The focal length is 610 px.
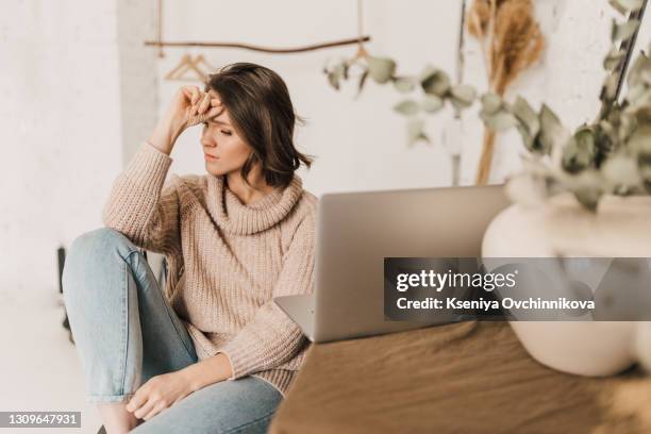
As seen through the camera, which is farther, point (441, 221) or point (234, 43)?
point (234, 43)

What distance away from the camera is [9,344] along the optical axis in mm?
2184

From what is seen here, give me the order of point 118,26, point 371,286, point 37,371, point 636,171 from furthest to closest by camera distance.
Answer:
point 118,26 → point 37,371 → point 371,286 → point 636,171

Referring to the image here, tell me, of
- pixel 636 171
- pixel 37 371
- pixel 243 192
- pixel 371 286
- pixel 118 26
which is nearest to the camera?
pixel 636 171

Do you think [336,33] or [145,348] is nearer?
[145,348]

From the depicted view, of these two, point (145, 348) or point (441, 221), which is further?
point (145, 348)

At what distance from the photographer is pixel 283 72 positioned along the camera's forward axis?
259 cm

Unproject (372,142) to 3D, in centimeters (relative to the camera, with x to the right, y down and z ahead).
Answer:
(20, -31, 256)

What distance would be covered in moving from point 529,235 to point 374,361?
0.65 feet

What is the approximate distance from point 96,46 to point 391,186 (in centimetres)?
131

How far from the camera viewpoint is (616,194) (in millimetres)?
565

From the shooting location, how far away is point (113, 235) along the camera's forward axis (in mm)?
1130

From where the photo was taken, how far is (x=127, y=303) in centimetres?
109

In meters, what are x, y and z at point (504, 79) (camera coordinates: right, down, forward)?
(0.68, -0.52, 2.32)

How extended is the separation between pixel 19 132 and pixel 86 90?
41cm

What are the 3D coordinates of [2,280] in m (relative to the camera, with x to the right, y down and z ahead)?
(-1.40, 0.27, 2.64)

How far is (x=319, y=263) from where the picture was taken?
686 millimetres

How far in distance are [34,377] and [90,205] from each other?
774 mm

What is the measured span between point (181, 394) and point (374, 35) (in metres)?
1.80

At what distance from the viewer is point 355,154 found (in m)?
2.58

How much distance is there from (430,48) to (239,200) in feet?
4.70

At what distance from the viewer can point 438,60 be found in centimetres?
247

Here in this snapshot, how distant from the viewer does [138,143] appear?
2510mm
